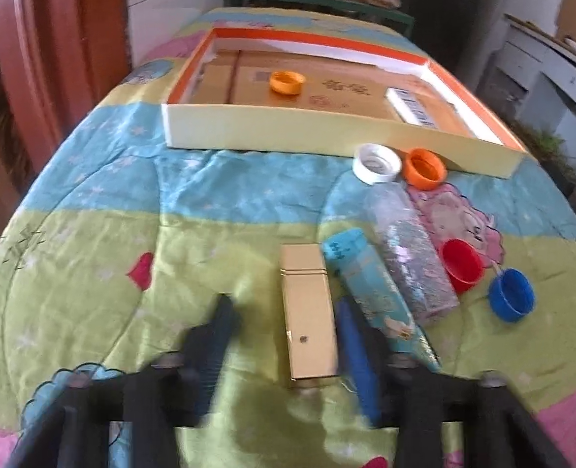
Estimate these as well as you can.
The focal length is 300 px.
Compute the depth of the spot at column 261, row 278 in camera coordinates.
Looks like 13.9 cm.

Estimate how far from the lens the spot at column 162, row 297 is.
It's roughly 12.5 cm from the lens.

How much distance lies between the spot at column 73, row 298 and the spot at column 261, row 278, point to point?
I'd say 9.2 cm.

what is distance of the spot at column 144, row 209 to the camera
Looks like 15.5 cm.

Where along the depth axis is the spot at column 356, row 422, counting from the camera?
Approximately 10.1 cm.

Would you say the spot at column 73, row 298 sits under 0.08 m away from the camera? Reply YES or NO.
NO

